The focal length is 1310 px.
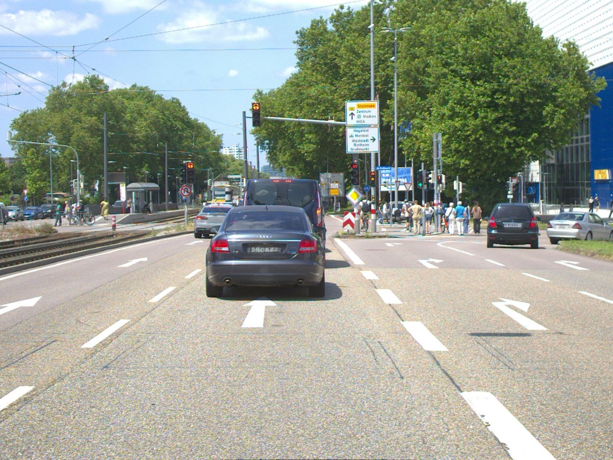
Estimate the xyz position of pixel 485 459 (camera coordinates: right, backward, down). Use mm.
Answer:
(1052, -7726, 1342)

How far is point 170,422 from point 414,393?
91.5 inches

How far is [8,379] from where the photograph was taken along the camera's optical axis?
11.0m

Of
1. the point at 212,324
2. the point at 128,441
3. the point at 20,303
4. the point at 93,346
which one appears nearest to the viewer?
the point at 128,441

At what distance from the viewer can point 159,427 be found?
8.76 meters

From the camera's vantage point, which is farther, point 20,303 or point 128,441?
point 20,303

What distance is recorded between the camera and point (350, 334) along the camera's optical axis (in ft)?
49.5

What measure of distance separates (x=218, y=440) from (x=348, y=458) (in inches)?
38.5

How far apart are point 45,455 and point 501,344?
7.23 m

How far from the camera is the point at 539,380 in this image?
441 inches

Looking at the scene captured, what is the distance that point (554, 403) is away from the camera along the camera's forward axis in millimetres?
9934

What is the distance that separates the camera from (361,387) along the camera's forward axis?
10768 millimetres

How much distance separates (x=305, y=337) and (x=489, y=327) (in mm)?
2696

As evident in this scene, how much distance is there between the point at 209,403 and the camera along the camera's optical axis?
985 centimetres

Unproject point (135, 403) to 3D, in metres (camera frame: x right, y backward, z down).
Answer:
(-1.28, -9.80, 1.29)

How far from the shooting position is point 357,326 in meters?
15.9

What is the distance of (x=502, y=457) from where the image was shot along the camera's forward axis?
7830 mm

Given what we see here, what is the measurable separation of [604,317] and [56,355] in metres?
7.99

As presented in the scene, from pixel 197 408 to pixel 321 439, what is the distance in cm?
143

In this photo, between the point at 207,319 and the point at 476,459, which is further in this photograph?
the point at 207,319

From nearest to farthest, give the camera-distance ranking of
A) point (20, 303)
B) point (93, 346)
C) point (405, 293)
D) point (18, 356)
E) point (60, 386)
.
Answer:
point (60, 386) → point (18, 356) → point (93, 346) → point (20, 303) → point (405, 293)

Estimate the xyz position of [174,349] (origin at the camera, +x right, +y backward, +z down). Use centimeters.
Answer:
(-134, -1338, 121)

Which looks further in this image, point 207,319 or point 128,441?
point 207,319
